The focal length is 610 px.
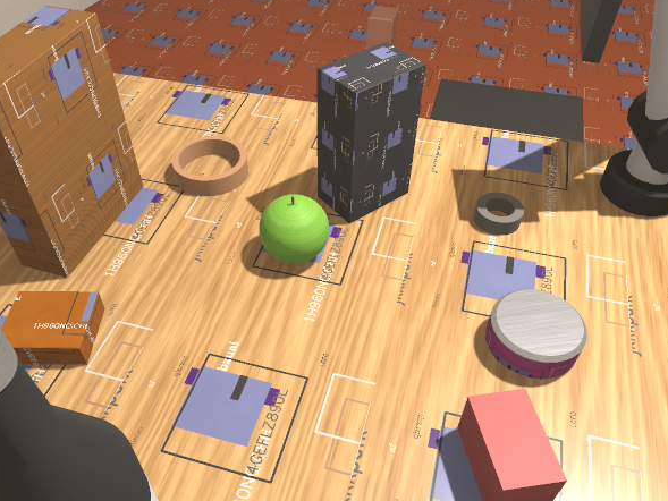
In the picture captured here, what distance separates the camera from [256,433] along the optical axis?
1.678 ft

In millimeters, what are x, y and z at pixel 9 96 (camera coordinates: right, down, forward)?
(-274, -130, 506)

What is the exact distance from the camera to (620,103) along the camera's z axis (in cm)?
264.5

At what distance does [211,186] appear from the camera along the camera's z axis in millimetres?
723

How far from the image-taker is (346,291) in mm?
628

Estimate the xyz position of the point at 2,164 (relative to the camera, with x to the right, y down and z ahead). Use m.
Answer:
(-0.297, -0.077, 0.535)

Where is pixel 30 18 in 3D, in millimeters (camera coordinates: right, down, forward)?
(-293, -223, 582)

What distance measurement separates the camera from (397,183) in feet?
2.346

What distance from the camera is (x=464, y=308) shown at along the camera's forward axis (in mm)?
615

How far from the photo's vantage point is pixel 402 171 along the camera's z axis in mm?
708

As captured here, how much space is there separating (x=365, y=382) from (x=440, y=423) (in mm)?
75

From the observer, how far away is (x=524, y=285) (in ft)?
2.099

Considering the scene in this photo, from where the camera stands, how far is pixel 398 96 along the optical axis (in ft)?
2.056
